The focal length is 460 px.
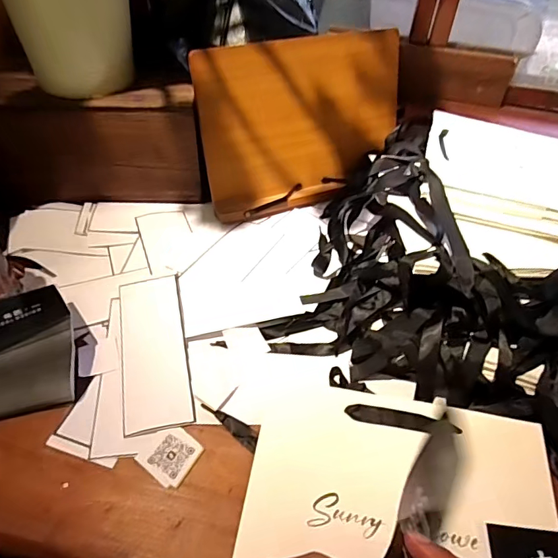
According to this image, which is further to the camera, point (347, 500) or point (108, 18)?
point (108, 18)

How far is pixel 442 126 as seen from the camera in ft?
2.318

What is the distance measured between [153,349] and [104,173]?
30.3cm

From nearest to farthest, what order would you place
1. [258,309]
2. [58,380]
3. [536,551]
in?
1. [536,551]
2. [58,380]
3. [258,309]

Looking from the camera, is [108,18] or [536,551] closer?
[536,551]

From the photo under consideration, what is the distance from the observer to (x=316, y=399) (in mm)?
481

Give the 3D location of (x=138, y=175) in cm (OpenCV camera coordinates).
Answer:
(-20.8, -15.3, 67.7)

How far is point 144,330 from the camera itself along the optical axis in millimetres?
539

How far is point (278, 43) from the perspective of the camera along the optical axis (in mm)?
635

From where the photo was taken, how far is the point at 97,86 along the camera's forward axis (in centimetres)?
61.2

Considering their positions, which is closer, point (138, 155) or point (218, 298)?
point (218, 298)

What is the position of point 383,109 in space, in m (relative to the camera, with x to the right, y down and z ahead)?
(0.166, -0.269, 0.726)

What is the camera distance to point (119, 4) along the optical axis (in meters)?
0.598

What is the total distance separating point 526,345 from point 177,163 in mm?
509

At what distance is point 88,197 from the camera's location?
0.690 meters

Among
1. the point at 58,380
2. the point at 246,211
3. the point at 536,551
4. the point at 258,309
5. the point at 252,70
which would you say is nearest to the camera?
the point at 536,551

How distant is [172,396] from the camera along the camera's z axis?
0.488 m

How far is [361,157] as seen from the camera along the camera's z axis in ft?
2.444

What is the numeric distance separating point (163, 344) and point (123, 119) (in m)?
0.321

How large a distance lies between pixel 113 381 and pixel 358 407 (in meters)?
0.266

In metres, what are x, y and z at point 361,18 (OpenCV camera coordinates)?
(0.154, -0.488, 0.859)

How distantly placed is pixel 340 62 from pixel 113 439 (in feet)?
1.905

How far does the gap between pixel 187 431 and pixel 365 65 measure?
0.565 m
